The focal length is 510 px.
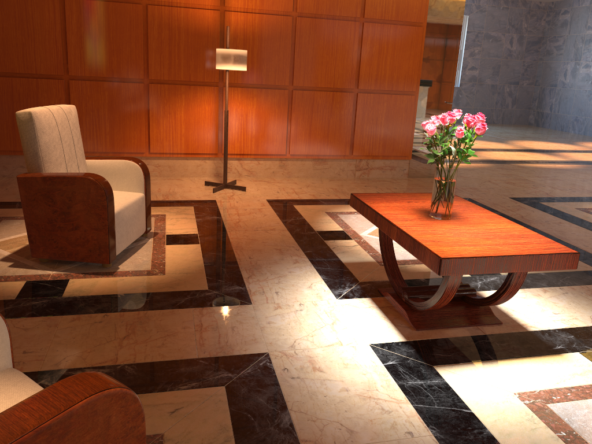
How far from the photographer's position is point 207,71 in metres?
5.64

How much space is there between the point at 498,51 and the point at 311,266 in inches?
523

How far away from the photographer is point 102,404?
1117mm

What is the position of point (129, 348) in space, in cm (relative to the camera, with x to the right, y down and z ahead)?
(-77, 68, 237)

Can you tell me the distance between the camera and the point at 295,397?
6.85ft

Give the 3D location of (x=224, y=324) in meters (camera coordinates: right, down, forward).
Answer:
(-0.37, 0.63, 2.64)

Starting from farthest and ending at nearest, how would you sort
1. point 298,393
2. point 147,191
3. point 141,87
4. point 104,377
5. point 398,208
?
point 141,87
point 147,191
point 398,208
point 298,393
point 104,377

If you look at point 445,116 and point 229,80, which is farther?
point 229,80

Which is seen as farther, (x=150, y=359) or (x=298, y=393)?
(x=150, y=359)

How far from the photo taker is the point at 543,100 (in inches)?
581

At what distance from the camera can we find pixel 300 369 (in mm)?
2285

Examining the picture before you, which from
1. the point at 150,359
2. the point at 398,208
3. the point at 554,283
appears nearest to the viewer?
the point at 150,359

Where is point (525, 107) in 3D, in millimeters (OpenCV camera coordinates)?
(6831, -2802, 15227)

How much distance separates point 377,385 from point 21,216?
3.34 metres

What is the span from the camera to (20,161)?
5.48 metres

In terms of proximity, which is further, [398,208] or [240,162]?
[240,162]

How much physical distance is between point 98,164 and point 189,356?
192cm

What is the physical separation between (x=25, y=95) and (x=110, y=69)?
0.89m

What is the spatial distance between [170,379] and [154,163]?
3990mm

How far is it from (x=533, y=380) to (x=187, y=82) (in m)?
4.55

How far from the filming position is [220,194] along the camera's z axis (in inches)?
207

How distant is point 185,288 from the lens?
3029mm

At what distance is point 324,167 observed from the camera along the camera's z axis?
6.31 metres
